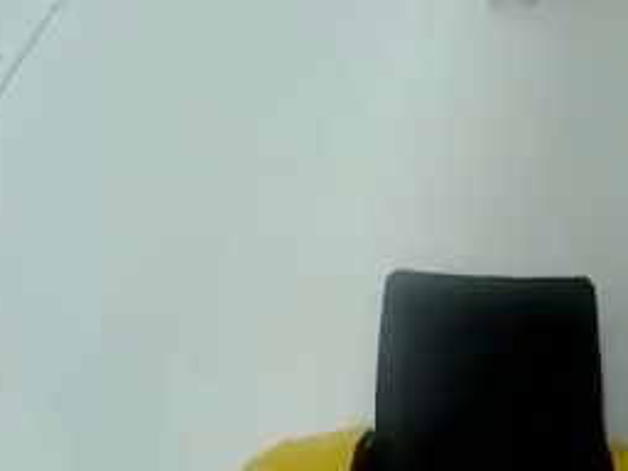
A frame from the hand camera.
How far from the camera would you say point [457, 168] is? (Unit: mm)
about 159 millimetres
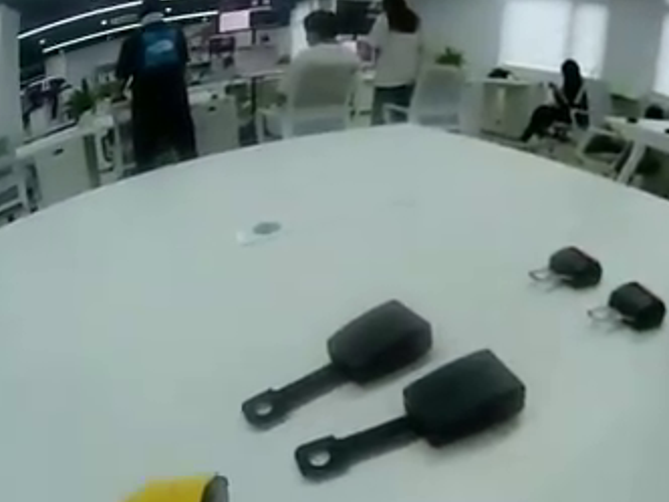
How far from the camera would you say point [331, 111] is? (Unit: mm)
about 2536 millimetres
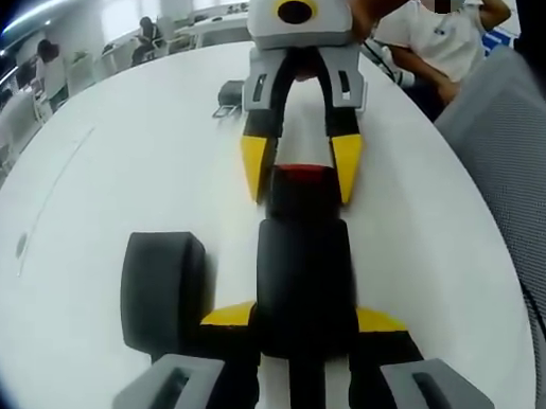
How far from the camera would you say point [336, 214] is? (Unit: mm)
about 141 millimetres
